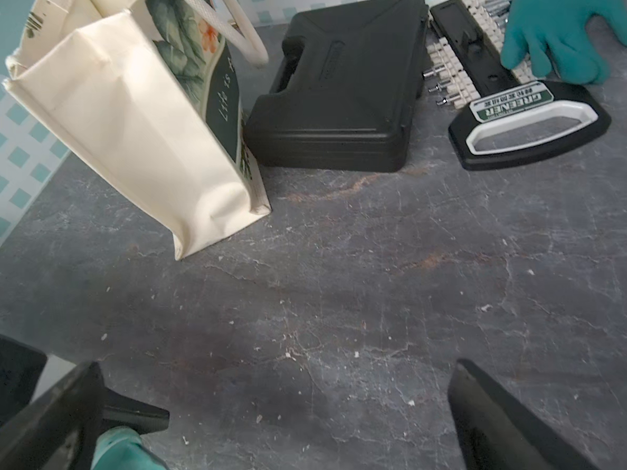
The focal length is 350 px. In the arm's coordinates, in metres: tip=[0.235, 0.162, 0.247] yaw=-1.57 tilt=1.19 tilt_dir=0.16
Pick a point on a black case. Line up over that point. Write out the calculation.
Black case: pixel (333, 116)
Spot straight below the gripper: (396, 461)
Gap right in the picture ≈ -0.001 m
Gap up in the picture ≈ 0.284 m
Picture right, in the arm's axes = (cos(yaw), sin(yaw)) = (cos(-1.57), sin(-1.57)) = (0.001, -1.000)
Picture up, in the arm's axes = (-sin(yaw), cos(yaw)) = (1.000, 0.001)
Move = gap right × picture right + gap up × picture up = -0.001 × (0.001, -1.000) + 0.284 × (1.000, 0.001) = (0.284, 0.001) m
Goal = tip + move = (0.235, 0.162) + (0.284, 0.001) = (0.519, 0.163) m
Distance to move = √(0.284² + 0.001²) = 0.284 m
Lined up to begin with (within 0.02 m)? 0.284 ≥ 0.02, so no
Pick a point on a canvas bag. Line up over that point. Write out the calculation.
Canvas bag: pixel (122, 74)
Spot straight below the gripper: (396, 461)
Gap right in the picture ≈ -0.150 m
Gap up in the picture ≈ 0.238 m
Picture right, in the arm's axes = (cos(yaw), sin(yaw)) = (cos(-1.57), sin(-1.57)) = (0.001, -1.000)
Picture up, in the arm's axes = (-sin(yaw), cos(yaw)) = (1.000, 0.001)
Move = gap right × picture right + gap up × picture up = -0.150 × (0.001, -1.000) + 0.238 × (1.000, 0.001) = (0.238, 0.150) m
Goal = tip + move = (0.235, 0.162) + (0.238, 0.150) = (0.473, 0.312) m
Distance to move = √(0.238² + 0.150²) = 0.281 m
Lined up to begin with (within 0.02 m)? 0.281 ≥ 0.02, so no
